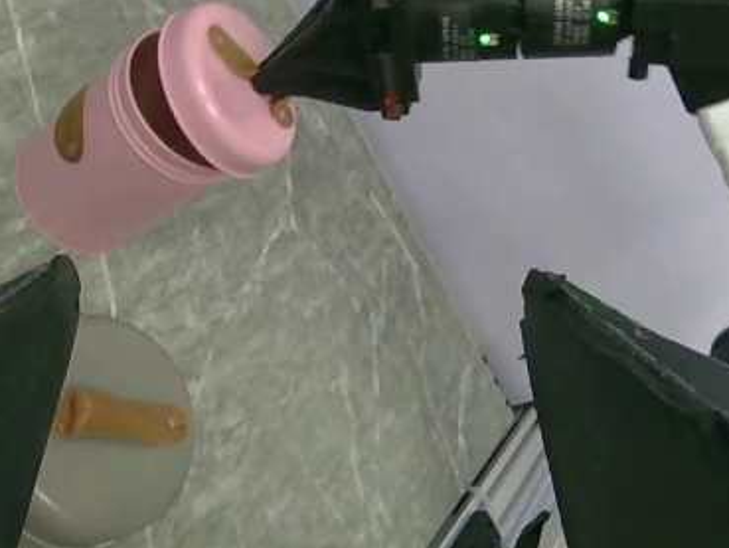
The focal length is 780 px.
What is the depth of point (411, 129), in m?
0.92
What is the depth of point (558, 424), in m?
0.12
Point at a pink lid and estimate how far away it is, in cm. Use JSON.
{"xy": [224, 117], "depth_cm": 44.1}
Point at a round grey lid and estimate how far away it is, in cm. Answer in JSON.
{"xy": [101, 491], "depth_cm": 34.6}
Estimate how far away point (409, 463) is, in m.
0.74
